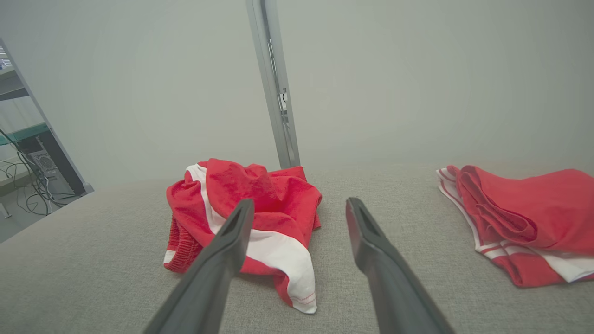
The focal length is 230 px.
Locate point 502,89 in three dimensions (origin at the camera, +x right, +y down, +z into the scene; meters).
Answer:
(0.514, -0.240, 0.553)

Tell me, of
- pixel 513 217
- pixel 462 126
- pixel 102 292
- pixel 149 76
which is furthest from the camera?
pixel 149 76

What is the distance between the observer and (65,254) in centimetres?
32.2

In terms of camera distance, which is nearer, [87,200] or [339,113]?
[87,200]

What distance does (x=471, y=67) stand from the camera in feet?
1.795

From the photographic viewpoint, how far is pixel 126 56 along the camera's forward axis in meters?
0.703

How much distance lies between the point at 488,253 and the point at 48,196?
7.397ft

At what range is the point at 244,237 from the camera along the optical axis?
0.290 feet

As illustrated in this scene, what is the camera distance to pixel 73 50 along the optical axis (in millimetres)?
726

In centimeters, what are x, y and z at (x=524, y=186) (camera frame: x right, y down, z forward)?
(26.4, 0.1, 25.7)

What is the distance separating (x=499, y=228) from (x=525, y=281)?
0.155 ft

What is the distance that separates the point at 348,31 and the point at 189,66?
0.468 metres

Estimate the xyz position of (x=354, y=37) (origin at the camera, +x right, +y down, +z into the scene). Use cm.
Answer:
(14.4, -37.6, 57.5)

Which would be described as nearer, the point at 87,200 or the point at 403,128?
the point at 87,200

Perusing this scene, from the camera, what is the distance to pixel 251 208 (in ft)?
0.325

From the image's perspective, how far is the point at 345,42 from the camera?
585 millimetres

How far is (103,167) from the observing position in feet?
3.152

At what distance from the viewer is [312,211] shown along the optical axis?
0.263 metres

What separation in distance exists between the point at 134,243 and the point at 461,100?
77.2cm

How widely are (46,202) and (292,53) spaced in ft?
6.316

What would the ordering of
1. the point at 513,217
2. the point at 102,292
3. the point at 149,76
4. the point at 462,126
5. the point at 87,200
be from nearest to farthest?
the point at 513,217
the point at 102,292
the point at 87,200
the point at 462,126
the point at 149,76

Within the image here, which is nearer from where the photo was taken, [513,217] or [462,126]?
[513,217]

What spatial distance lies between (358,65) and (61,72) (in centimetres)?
102.1
